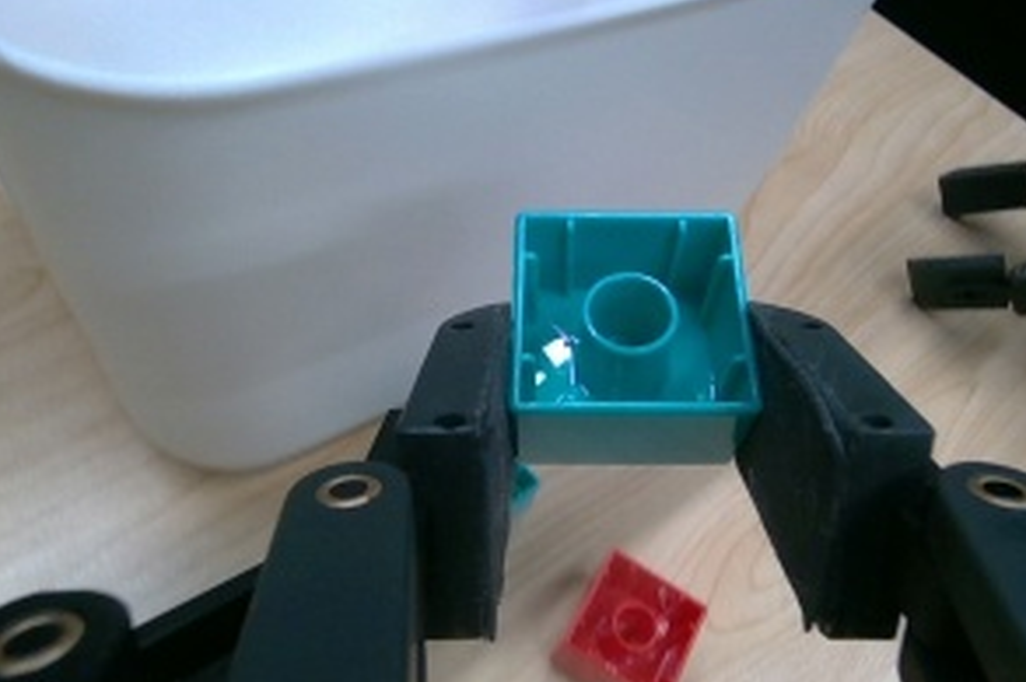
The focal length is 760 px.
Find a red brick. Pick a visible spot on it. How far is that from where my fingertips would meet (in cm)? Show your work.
Where the fingertips would meet: at (623, 370), depth ~ 11.2 cm
Red brick: at (628, 627), depth ~ 21.1 cm
Ahead = object depth - fingertip depth = 21.1 - 11.2 = 9.9 cm
Right of the fingertips ~ 1.1 cm
Down from the fingertips ~ 7.8 cm
Total distance = sqrt(ahead**2 + right**2 + down**2) = sqrt(9.9**2 + 1.1**2 + 7.8**2) = 12.7 cm
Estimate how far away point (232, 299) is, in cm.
15.1
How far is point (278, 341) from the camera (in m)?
0.172
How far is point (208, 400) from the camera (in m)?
0.181
